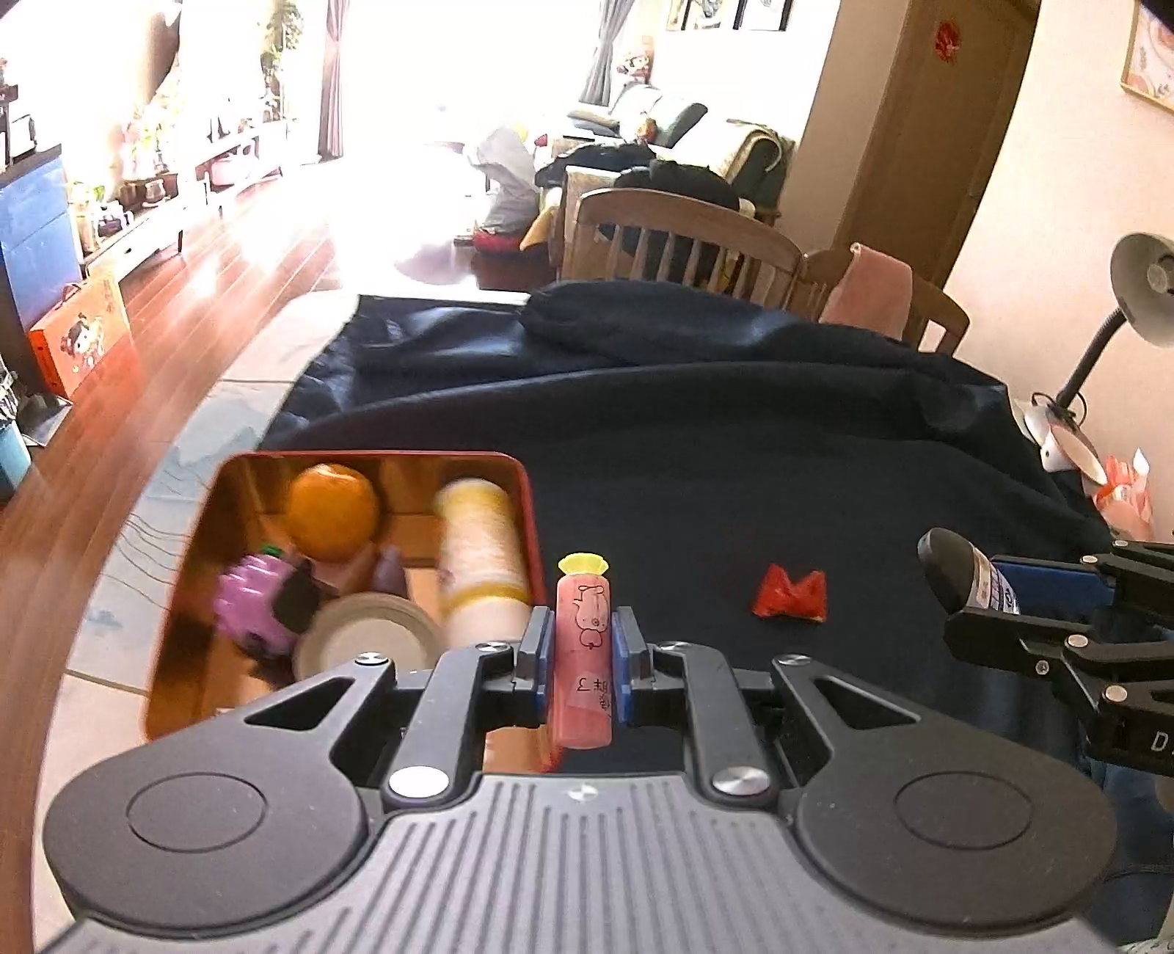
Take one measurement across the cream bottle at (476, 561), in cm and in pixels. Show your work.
True size ≈ 4.5 cm
Edge pixels: (438, 565), (524, 558)
Size in the image = √((524 - 438)² + (565 - 558)²) = 86 px
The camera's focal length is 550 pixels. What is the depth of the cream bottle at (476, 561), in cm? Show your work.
Depth = focal length · true size / size in the image = 550 · 4.5 / 86 = 28.8 cm
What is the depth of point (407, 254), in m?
2.49
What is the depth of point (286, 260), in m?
2.30
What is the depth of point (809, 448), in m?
0.46
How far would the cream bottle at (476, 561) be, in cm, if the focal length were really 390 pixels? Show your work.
Depth = focal length · true size / size in the image = 390 · 4.5 / 86 = 20.4 cm
